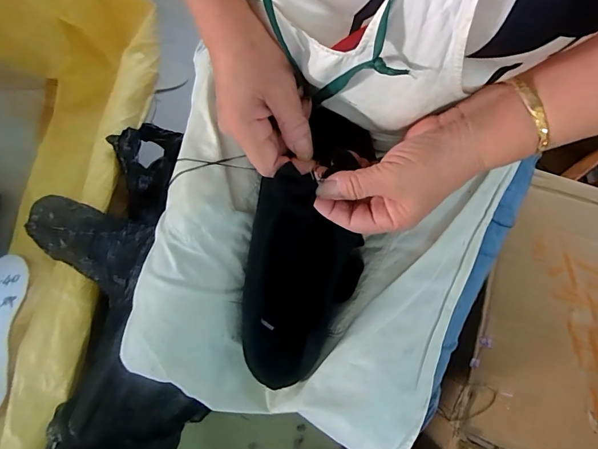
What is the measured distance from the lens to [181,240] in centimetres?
36.6

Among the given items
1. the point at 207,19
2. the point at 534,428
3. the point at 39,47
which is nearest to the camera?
the point at 207,19

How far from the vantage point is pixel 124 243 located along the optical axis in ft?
1.788

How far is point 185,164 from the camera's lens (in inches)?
15.35

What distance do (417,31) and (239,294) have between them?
0.860 feet

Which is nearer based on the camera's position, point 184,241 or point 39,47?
point 184,241

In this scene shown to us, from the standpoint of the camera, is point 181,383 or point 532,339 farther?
point 532,339

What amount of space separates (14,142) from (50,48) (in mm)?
288

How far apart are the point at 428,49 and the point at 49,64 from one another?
800mm

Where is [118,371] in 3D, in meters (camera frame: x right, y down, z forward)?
(-0.194, 0.158, 0.439)

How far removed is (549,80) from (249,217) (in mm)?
258

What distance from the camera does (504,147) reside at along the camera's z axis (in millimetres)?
268

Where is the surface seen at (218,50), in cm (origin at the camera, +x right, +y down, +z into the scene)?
(-6.1, -13.3, 30.8)

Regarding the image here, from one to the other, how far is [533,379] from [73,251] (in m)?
0.595

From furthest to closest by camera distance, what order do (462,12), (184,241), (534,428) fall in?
(534,428)
(184,241)
(462,12)

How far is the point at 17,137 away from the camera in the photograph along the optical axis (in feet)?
3.046

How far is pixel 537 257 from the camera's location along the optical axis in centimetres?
51.1

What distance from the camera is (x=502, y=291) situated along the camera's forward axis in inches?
19.99

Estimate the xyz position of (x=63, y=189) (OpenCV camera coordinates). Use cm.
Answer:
(-40.9, -6.1, 70.8)

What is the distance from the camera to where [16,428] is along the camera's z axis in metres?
0.522

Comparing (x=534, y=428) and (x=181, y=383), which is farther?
(x=534, y=428)

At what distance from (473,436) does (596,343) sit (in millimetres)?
184

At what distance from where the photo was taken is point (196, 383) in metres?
0.371
